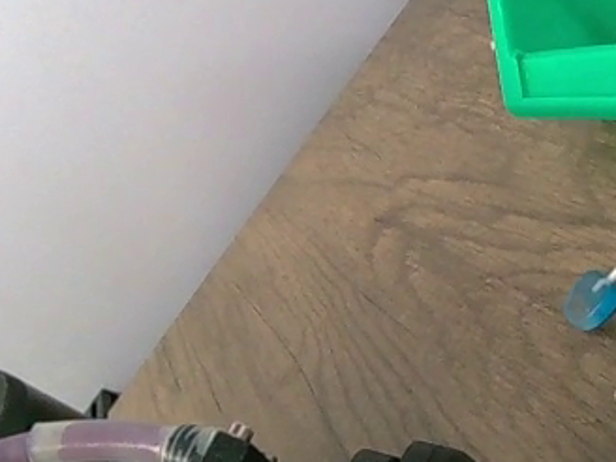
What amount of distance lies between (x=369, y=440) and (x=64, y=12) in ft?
1.492

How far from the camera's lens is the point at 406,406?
331 mm

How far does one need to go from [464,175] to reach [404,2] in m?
0.347

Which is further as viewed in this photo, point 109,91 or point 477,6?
point 109,91

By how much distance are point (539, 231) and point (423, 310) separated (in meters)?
0.073

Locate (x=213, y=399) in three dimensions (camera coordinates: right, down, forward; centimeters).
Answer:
(-6.4, 11.7, 50.7)

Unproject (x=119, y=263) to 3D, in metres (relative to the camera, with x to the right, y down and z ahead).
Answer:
(-0.170, 0.032, 0.693)

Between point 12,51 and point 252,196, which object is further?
point 252,196

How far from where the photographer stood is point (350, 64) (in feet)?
2.305

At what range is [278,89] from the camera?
69.1 centimetres

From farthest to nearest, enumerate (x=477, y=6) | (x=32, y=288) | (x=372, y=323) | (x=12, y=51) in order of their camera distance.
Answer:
(x=32, y=288)
(x=12, y=51)
(x=477, y=6)
(x=372, y=323)

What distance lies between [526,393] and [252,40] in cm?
47.8

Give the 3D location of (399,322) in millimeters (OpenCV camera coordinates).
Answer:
(48, 48, 376)

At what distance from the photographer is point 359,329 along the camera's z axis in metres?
0.404

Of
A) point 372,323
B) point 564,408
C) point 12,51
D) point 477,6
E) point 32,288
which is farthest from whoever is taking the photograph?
point 32,288

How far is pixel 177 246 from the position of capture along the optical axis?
2.308 ft

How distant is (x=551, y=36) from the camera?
1.102ft

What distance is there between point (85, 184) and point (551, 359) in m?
0.493

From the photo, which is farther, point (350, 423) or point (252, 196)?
point (252, 196)

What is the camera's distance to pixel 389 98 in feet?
1.814

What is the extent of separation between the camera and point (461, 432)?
29.3cm

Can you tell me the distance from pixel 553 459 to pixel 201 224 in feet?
1.642

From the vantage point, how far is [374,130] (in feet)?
1.777
